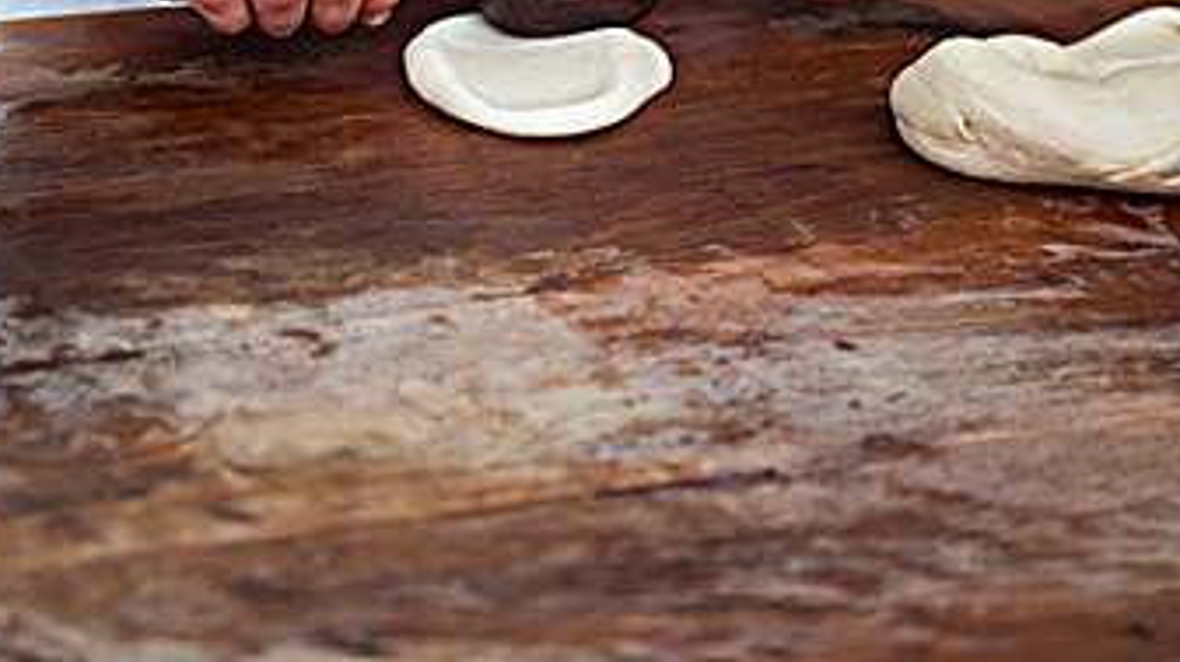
how far away is the ball of dough at column 1125, row 106 from the camera in this shot
[A] 400 cm
[B] 201 cm
[C] 101 cm
[D] 796 cm
=> [C]
Let me check the distance from the spot at pixel column 439, row 387 to the flattened dough disc at column 533, row 75.
[A] 14 cm
[B] 20 cm
=> [B]
Camera distance of the flattened dough disc?
[A] 105 cm
[B] 60 cm
=> [A]
Tell me the distance between the camera and the spot at pixel column 75, row 183.
[A] 97 cm
[B] 165 cm
=> [A]
Tell me the distance from the viewpoint to the spot at pixel column 138, row 390.
[A] 58 cm
[B] 87 cm
=> [B]
From this vantage point, how far off is the spot at pixel column 439, row 387?
[A] 21 cm
[B] 88 cm
[C] 34 cm
[D] 55 cm
=> [B]
